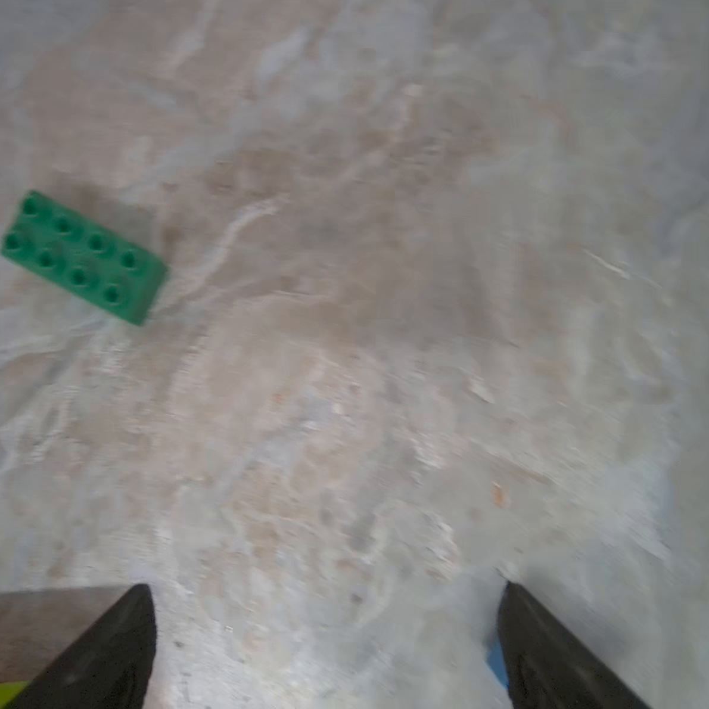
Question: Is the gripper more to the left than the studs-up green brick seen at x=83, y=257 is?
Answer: No.

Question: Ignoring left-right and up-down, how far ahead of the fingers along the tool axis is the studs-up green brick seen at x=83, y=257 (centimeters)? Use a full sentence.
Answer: Measured along the approach axis, the fingertips are short of the studs-up green brick seen at x=83, y=257 by 12 centimeters.

